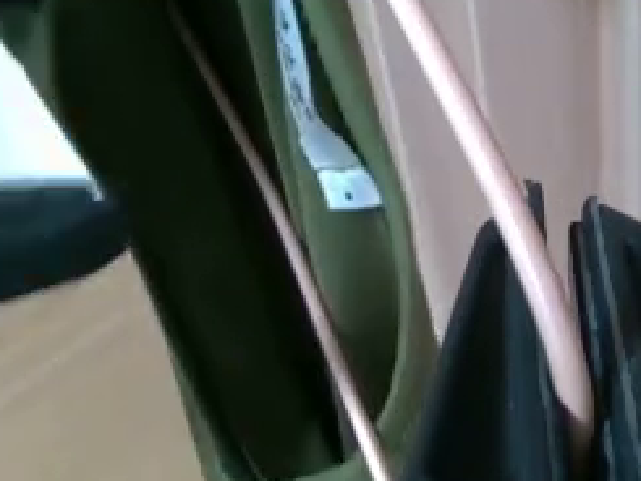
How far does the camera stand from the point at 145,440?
149.3 centimetres

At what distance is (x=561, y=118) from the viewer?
0.784 meters

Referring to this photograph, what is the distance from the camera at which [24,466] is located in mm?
1538

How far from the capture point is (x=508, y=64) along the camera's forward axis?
785 mm

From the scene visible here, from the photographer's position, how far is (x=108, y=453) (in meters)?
1.499

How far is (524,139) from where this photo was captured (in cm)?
84.2
